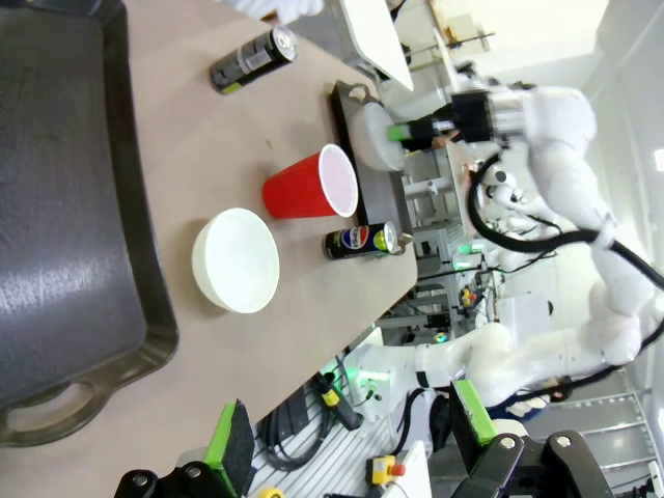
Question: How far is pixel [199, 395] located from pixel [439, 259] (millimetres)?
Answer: ~2264 millimetres

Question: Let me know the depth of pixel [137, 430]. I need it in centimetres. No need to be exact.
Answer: ~29 centimetres

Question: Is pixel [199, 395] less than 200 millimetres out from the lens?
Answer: Nope

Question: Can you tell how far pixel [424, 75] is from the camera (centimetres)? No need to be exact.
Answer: ~346 centimetres

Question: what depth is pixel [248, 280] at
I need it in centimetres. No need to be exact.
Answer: ~40 centimetres

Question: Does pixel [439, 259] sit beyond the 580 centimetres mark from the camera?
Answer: Nope

